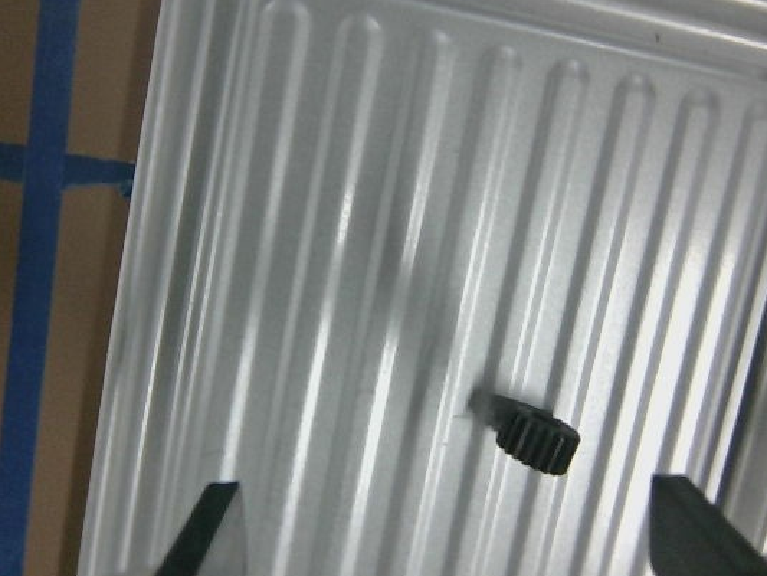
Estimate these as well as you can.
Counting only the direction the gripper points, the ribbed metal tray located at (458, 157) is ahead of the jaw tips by 3.7 cm.
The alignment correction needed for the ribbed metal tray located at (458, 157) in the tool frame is 0.6 cm right and 8.1 cm up.
